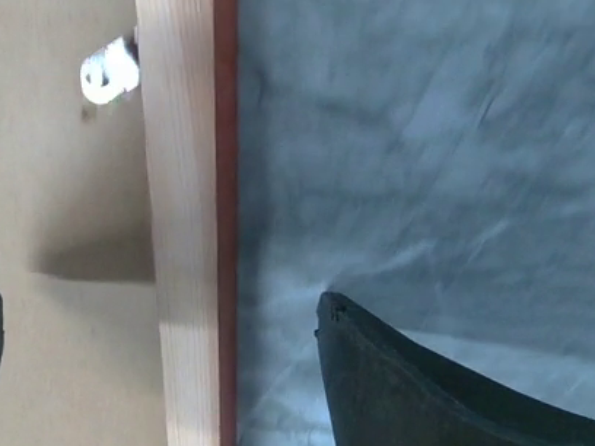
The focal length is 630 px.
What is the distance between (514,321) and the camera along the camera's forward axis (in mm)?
150

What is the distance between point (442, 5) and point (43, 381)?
0.491 ft

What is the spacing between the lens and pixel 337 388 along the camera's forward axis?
0.133m

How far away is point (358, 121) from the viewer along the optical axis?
0.133 metres

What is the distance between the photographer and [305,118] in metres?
0.134

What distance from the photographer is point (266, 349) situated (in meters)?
0.166

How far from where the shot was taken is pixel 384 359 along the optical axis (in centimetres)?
10.4

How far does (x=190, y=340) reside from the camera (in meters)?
0.154

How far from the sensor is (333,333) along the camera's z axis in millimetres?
137

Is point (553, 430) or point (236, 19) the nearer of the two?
point (553, 430)

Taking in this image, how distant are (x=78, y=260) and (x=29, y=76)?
0.050 metres

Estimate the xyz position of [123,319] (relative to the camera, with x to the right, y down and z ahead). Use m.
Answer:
(-0.047, 0.026, 0.167)

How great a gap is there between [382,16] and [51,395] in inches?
5.68

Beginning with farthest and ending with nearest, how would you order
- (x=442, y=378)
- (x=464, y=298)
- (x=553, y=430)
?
(x=464, y=298)
(x=442, y=378)
(x=553, y=430)

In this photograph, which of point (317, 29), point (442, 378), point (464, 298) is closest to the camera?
point (442, 378)

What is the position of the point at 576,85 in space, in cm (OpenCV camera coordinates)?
(4.9, -2.5, 12.4)

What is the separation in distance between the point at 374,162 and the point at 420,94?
1.7 cm

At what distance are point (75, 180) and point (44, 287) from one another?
0.037 metres

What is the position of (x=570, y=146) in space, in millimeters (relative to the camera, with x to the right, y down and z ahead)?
(50, -14, 130)

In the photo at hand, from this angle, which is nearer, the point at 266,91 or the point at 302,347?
the point at 266,91

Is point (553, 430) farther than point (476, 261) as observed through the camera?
No

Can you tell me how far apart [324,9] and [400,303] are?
0.069 metres

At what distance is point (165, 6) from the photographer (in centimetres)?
11.8
